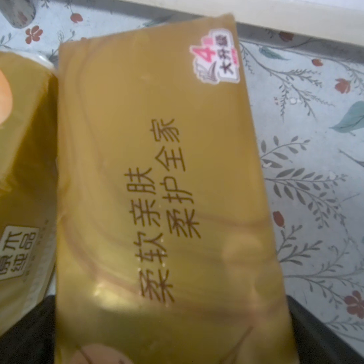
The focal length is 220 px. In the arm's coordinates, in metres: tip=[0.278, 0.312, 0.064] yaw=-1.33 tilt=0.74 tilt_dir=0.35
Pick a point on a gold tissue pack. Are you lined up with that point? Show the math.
Gold tissue pack: at (156, 194)
Going straight down, the gripper lands at: (177, 290)
Offset right in the picture ≈ -0.001 m
Offset up in the picture ≈ 0.040 m
Picture right, in the arm's axes = (cos(yaw), sin(yaw)) = (cos(-1.33), sin(-1.33)) = (0.238, -0.971)
Picture up, in the arm's axes = (-sin(yaw), cos(yaw)) = (0.971, 0.238)
Move = offset right · picture right + offset up · picture up = -0.001 · (0.238, -0.971) + 0.040 · (0.971, 0.238) = (0.039, 0.010) m
Goal = tip + move = (0.278, 0.312) + (0.039, 0.010) = (0.317, 0.322) m
Distance to move = √(0.039² + 0.010²) = 0.040 m
Lined up (within 0.02 m)? 0.040 ≥ 0.02, so no
